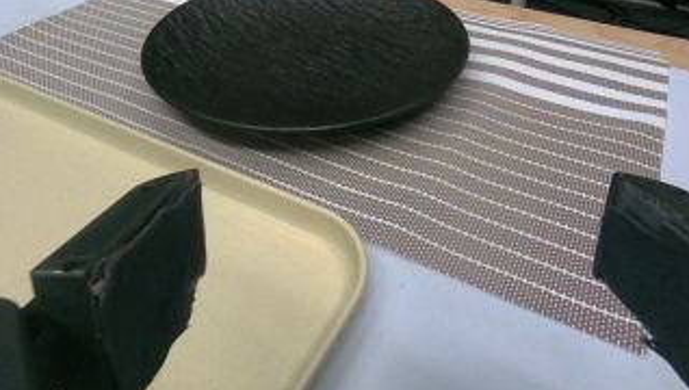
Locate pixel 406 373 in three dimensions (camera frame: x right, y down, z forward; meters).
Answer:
(0.022, 0.063, 0.170)

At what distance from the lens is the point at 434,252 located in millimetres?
206

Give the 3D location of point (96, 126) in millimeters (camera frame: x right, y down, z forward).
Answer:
(-135, -37, 257)

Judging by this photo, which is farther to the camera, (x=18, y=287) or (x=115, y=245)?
(x=18, y=287)

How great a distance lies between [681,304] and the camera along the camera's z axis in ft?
0.230

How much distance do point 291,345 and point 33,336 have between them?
121 mm

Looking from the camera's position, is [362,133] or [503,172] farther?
[362,133]

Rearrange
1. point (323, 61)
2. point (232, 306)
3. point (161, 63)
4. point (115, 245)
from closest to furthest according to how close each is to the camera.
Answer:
point (115, 245)
point (232, 306)
point (161, 63)
point (323, 61)

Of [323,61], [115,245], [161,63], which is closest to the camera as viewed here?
[115,245]

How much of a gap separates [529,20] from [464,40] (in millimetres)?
158

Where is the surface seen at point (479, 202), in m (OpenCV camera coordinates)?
(0.065, 0.004, 0.226)

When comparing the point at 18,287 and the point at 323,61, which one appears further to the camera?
the point at 323,61

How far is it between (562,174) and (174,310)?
0.700 ft

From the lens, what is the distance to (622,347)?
0.569ft

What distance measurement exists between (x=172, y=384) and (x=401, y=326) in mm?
85

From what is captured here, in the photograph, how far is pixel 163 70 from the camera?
279mm

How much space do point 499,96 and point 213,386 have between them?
0.740 feet

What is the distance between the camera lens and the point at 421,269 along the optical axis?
0.200 m

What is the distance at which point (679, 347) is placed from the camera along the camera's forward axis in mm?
72

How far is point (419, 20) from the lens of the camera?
12.85 inches

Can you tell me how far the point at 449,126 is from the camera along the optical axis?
26.8cm

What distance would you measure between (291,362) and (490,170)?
0.139m

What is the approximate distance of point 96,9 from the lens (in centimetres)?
39.0
